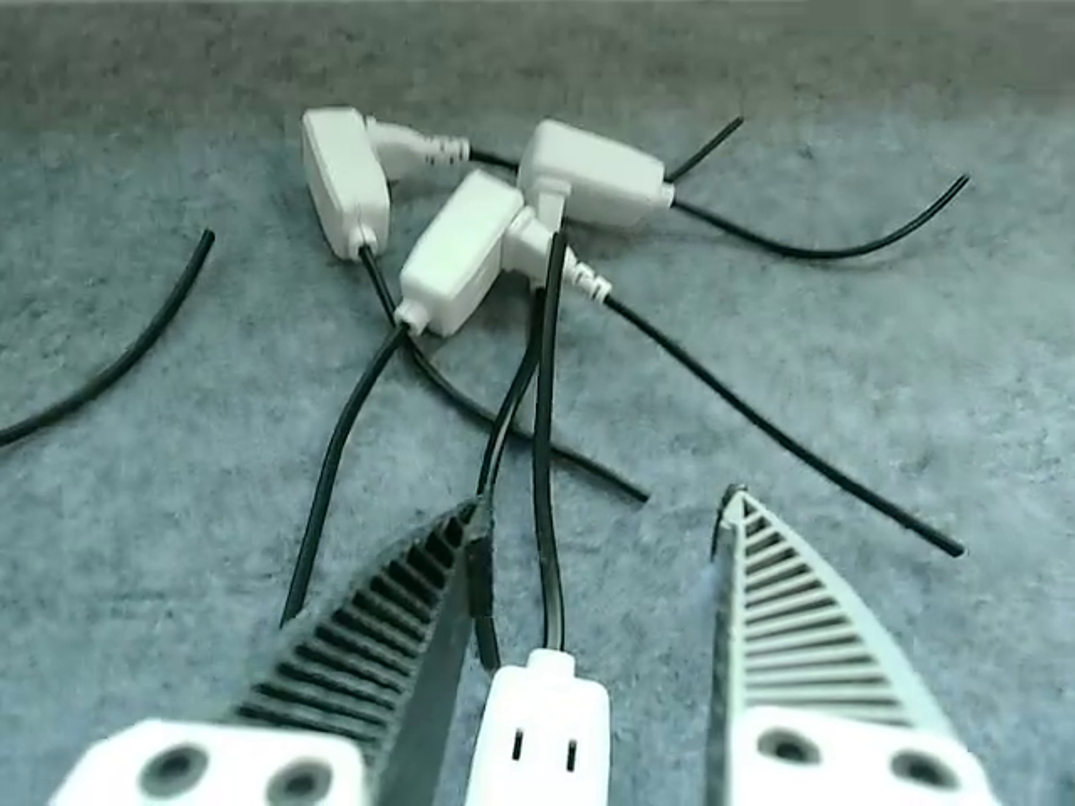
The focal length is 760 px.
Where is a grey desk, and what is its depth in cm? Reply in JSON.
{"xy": [943, 338], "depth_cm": 28.0}
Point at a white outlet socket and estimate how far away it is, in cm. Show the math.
Location: (541, 749)
Edges: (481, 727), (608, 727)
Size in the image = 608 - 481 = 127 px
Real size ≈ 2.9 cm
Distance from the camera = focal length * real size / size in the image = 760 * 2.9 / 127 = 17.4 cm
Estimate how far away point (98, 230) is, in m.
0.273
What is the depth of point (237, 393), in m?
0.238
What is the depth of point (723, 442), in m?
0.244
